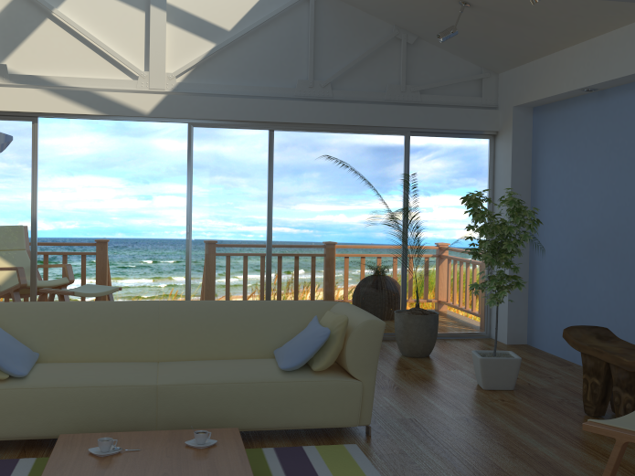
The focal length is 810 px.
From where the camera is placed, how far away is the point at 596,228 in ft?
20.7

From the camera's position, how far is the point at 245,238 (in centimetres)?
737

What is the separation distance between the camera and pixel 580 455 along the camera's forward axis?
164 inches

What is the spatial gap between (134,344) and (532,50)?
13.5 ft

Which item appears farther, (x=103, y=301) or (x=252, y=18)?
(x=252, y=18)

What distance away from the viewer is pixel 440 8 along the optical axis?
665 centimetres

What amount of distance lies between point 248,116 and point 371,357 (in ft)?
11.3

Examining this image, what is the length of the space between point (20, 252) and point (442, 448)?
173 inches

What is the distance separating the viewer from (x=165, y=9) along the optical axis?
7115 mm

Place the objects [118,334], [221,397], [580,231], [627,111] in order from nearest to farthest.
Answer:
[221,397]
[118,334]
[627,111]
[580,231]

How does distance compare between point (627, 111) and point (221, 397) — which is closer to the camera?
point (221, 397)

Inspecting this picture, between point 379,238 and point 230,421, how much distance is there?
364 centimetres

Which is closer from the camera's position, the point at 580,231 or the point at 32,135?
the point at 580,231

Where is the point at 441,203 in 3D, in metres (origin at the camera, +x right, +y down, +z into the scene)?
(1.19, -0.33, 7.75)

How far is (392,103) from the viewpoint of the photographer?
7593 mm

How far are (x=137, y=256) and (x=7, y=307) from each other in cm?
898

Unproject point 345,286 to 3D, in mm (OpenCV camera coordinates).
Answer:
(265, 451, 7560)

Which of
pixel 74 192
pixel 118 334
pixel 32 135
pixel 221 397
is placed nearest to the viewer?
pixel 221 397

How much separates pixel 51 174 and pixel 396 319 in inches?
325

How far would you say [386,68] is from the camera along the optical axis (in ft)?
24.8

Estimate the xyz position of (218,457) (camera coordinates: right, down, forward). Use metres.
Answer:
(-0.41, 0.91, 3.38)

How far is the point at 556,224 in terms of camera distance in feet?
22.8

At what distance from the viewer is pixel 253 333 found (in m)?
4.91
